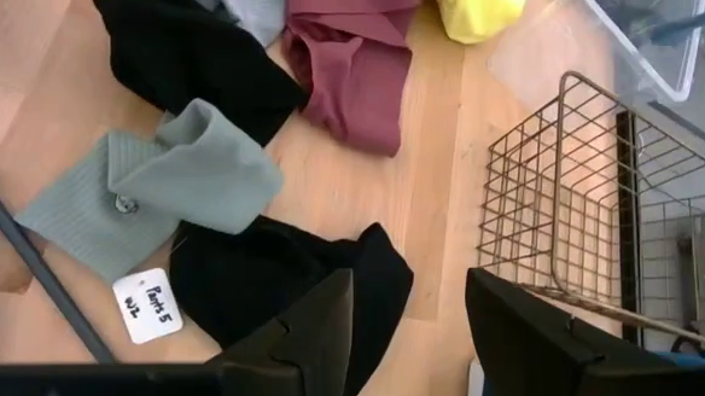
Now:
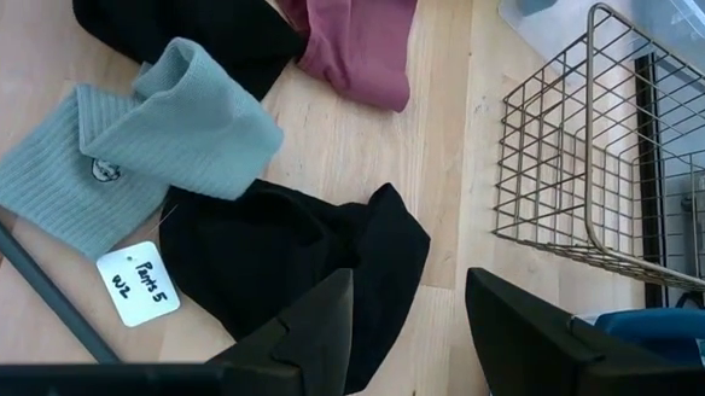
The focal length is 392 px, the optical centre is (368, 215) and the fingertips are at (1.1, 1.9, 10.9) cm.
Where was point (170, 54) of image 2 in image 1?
[191, 112]
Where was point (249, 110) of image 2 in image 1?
[256, 158]
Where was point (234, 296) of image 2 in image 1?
[232, 320]
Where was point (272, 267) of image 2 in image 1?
[267, 296]
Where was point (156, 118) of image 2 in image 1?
[177, 165]
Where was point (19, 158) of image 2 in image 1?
[55, 191]
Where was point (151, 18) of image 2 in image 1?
[176, 77]
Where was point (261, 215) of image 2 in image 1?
[260, 250]
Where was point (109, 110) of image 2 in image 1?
[135, 153]
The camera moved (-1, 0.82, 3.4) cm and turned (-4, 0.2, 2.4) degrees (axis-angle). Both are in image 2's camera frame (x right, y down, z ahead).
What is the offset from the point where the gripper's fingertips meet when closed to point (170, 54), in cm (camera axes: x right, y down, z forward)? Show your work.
In image 1: (191, 112)
Lens distortion: small
With the camera's turn undone = (191, 112) rotated by (4, -0.2, -2.4) degrees = (181, 90)
Parallax in y = 90 - 54 = 36 px
Pixels from centre = 90 - 215 = -125 px
Depth = (focal length · move down - pixels from centre · move ahead) / parallax = (392 · 0.82 - (-125) · 3.4) / 36 = (321.44 - (-425)) / 36 = 746.44 / 36 = 20.7 cm
Right of the camera ≈ -10.6 cm
Down from the camera ≈ -8.6 cm
Offset = (right, down, depth) - fingertips = (-10.6, -8.6, 20.7) - (1.1, 1.9, 10.9) = (-11.7, -10.5, 9.8) cm
Between the fingers? no
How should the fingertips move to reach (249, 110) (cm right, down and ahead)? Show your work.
In image 1: (256, 158)
Lens distortion: small
With the camera's turn undone = (256, 158) rotated by (4, -0.2, -2.4) degrees = (250, 135)
Parallax in y = 135 - 110 = 25 px
Pixels from centre = 135 - 215 = -80 px
Depth = (focal length · move down - pixels from centre · move ahead) / parallax = (392 · 0.82 - (-80) · 3.4) / 25 = (321.44 - (-272)) / 25 = 593.44 / 25 = 23.7 cm
Right of the camera = (x - centre x) · depth / focal length = (249 - 368) · 23.7 / 392 = -7.2 cm
Down from the camera = (y - centre y) · depth / focal length = (110 - 215) · 23.7 / 392 = -6.3 cm
Offset = (right, down, depth) - fingertips = (-7.2, -6.3, 23.7) - (1.1, 1.9, 10.9) = (-8.3, -8.2, 12.8) cm
Between the fingers? no
